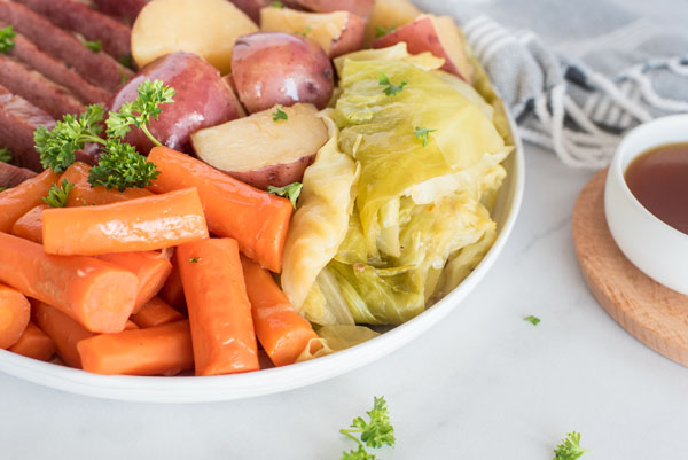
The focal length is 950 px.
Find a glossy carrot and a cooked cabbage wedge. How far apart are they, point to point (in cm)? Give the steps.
Glossy carrot: at (125, 225), depth ≈ 37.5 cm
Cooked cabbage wedge: at (395, 193), depth ≈ 40.6 cm
Offset in the image plane ≈ 10.9 cm
Depth offset = 40.6 - 37.5 = 3.1 cm
Distance = √(offset in the image plane² + depth offset²) = √(10.9² + 3.1²) = 11.3 cm
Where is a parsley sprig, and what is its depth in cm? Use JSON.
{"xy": [114, 149], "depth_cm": 39.7}
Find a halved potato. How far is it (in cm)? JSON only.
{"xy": [264, 146], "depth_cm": 42.2}
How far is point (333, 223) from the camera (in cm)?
40.2
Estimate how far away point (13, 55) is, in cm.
51.7
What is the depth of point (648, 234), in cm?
41.0
